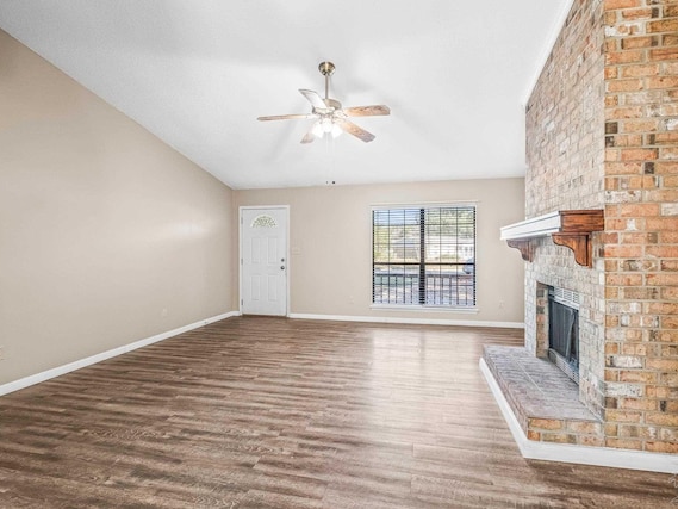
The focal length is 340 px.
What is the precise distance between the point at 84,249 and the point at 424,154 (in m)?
4.29

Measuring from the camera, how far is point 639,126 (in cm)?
179

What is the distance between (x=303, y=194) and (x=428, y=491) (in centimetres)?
522

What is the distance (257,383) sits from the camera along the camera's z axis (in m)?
3.24

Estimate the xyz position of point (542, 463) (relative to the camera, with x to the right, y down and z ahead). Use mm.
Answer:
(1179, 1204, 1927)

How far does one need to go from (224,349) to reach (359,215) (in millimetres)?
3091

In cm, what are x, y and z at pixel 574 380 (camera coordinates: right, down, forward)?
(172, 92, 242)

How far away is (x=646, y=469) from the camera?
1809mm

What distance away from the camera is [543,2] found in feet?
7.64

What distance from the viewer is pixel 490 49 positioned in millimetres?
2780

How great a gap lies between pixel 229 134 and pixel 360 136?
2156 mm

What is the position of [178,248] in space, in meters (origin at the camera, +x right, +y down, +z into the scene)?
(-2.38, -0.09, 5.19)

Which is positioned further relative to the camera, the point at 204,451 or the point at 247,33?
the point at 247,33

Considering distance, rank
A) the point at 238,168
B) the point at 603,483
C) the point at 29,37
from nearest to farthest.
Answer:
the point at 603,483
the point at 29,37
the point at 238,168

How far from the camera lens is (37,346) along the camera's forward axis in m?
3.37

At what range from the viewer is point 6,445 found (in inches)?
89.5

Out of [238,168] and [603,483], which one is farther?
[238,168]

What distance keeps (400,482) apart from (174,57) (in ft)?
12.6

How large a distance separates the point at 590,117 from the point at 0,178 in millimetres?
4554

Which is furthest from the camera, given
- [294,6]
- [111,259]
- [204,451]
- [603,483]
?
[111,259]

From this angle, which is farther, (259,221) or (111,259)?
(259,221)

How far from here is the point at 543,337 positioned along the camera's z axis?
304 centimetres

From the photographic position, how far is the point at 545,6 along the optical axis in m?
2.35
